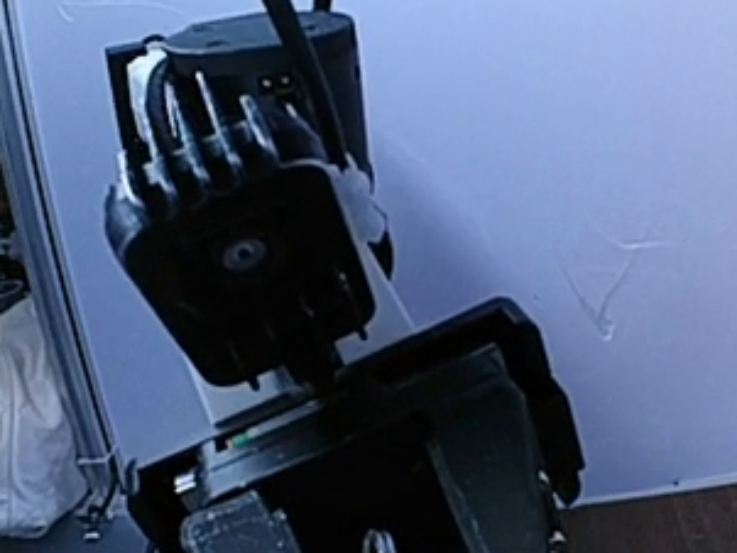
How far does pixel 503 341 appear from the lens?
19.0cm

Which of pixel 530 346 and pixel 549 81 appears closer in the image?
pixel 530 346

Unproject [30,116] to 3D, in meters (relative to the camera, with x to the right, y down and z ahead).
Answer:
(-0.312, -0.144, 0.714)

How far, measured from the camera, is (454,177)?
0.693m

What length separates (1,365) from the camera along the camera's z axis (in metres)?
0.762

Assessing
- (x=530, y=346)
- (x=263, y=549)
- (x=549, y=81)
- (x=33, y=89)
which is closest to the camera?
(x=263, y=549)

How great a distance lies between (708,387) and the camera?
727 mm

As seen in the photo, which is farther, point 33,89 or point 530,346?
point 33,89

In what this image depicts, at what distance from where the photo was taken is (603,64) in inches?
25.48

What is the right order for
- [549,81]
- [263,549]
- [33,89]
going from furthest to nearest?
[33,89]
[549,81]
[263,549]

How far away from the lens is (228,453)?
180 millimetres

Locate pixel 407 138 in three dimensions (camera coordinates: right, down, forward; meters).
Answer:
(0.033, -0.115, 0.686)

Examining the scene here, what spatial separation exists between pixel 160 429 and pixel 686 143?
0.564m

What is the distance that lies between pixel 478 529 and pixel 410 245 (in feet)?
1.873

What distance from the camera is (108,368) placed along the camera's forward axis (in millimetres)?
792

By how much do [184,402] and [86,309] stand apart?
0.131 meters

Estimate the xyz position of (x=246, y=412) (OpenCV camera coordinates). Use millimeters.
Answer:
(-28, 32, 190)

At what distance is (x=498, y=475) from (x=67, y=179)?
663 mm

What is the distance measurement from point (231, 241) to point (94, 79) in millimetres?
637

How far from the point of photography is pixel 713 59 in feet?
2.080

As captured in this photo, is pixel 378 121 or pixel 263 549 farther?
pixel 378 121

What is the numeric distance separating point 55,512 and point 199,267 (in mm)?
722

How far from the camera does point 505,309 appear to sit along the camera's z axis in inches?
7.51
